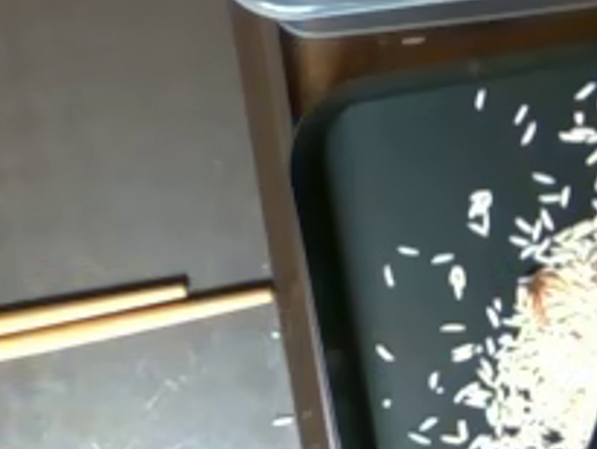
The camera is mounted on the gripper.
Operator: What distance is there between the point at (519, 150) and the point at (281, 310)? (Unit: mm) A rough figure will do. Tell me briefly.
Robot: My estimate is 88 millimeters.
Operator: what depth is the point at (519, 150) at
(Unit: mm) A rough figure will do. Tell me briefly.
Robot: It's 300 millimeters away.
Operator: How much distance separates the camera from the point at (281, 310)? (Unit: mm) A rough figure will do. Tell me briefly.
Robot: I'd estimate 311 millimeters.
